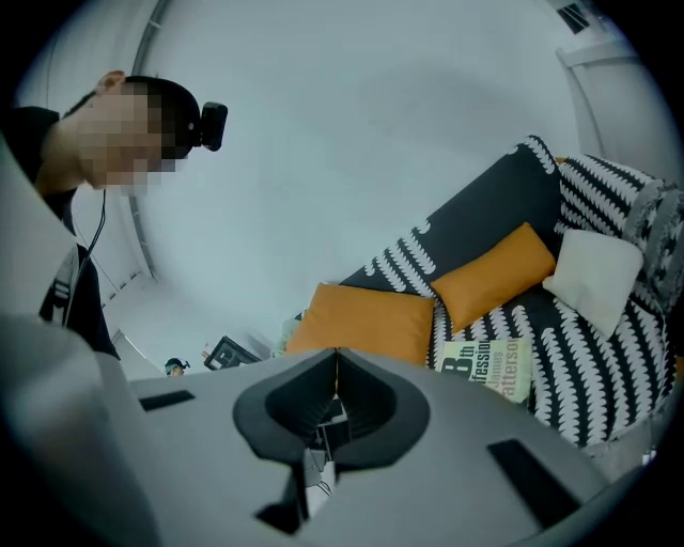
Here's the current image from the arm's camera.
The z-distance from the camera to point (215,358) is 131.1 cm.
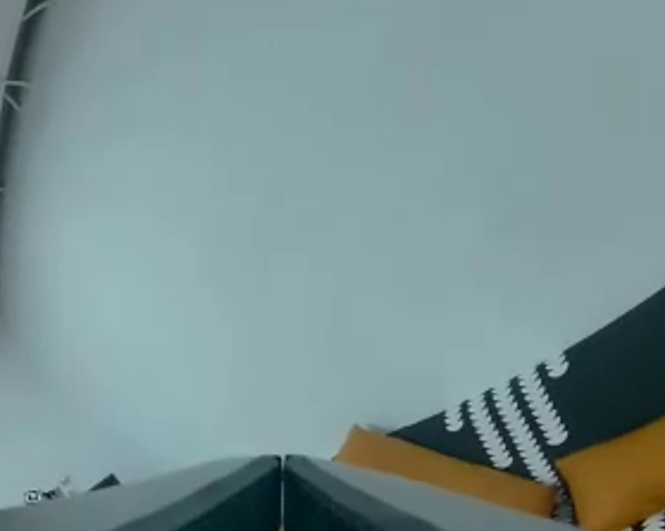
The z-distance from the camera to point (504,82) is 60.7 cm.
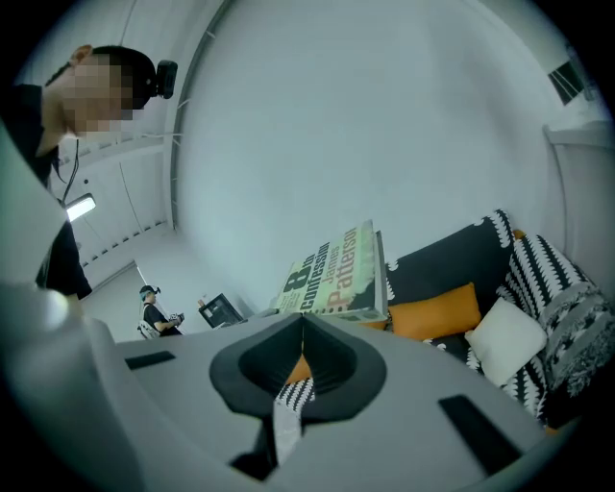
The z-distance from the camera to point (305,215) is 73.0 cm.
